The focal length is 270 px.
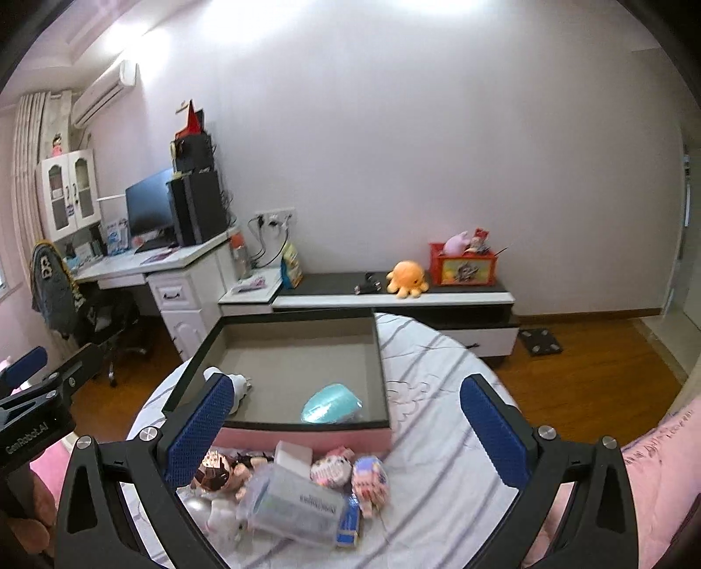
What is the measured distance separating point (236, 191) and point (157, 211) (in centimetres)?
54.3

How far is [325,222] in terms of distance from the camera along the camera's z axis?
1.44 metres

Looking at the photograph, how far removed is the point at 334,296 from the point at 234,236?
2.220 feet

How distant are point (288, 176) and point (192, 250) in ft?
2.09

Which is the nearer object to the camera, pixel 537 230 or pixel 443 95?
pixel 443 95

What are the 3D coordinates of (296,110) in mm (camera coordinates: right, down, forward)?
(-259, -1003, 1156)

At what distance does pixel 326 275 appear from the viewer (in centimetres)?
152.3

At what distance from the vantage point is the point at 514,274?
4.716 ft

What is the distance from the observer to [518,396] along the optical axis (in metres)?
1.06

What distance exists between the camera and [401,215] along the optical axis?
1375 millimetres

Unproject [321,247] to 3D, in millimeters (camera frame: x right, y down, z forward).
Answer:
(-138, -295, 1504)

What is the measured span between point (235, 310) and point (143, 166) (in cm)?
132.0

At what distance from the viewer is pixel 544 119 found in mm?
966

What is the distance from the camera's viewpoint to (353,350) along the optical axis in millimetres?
437

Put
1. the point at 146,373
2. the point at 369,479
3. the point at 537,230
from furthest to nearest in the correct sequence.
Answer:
the point at 146,373, the point at 537,230, the point at 369,479

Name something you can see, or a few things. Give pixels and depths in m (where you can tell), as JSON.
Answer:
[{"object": "clear plastic container", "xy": [298, 508]}, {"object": "white block", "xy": [294, 455], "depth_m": 0.253}]

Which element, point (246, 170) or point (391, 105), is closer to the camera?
point (391, 105)

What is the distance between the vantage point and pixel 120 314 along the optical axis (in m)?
1.35
